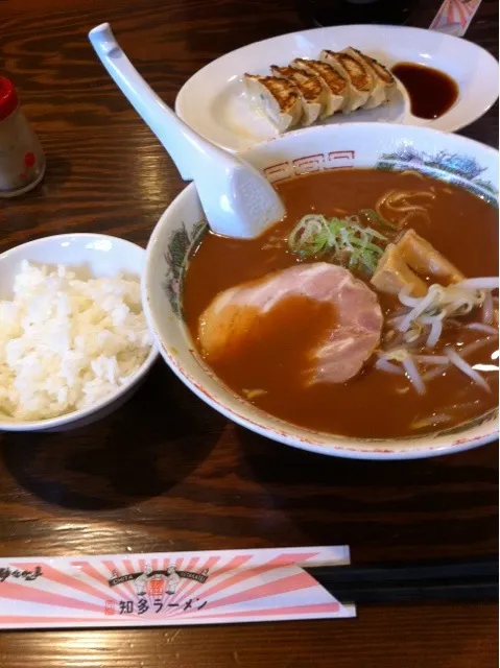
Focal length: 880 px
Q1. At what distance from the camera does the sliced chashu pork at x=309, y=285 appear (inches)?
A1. Roughly 18.4 inches

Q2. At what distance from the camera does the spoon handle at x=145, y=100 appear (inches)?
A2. Roughly 20.1 inches

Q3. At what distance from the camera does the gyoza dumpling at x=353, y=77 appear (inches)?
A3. Roughly 25.7 inches

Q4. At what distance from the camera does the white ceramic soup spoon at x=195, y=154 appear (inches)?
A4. Roughly 19.3 inches

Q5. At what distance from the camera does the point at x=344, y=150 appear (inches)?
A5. Roughly 20.0 inches

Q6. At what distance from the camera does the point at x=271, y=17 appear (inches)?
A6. Roughly 30.2 inches

